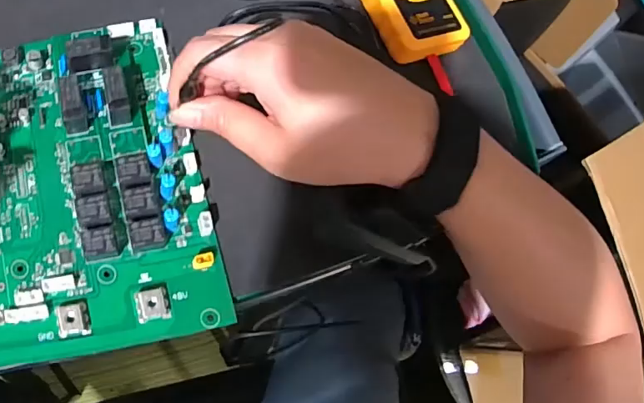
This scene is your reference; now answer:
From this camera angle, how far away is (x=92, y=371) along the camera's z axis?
97.4 centimetres

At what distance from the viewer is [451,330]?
28.00 inches

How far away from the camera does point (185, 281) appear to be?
27.7cm

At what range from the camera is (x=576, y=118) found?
853 mm

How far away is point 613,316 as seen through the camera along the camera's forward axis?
286 millimetres

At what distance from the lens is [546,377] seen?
0.30m

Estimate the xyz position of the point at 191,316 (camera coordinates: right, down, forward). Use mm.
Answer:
(-70, 64, 272)

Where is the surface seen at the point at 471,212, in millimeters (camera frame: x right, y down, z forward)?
(74, 7, 246)

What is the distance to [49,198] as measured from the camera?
26.4 cm

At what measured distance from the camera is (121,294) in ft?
0.86

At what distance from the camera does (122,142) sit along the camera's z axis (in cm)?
27.9

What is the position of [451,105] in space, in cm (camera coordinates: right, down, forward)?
(10.1, -7.0, 37.8)
